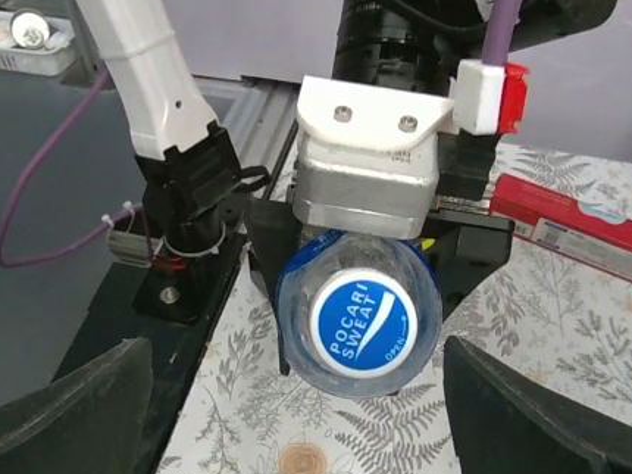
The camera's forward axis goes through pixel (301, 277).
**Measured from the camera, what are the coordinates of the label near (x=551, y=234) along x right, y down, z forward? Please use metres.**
0.261, -0.044, 0.600

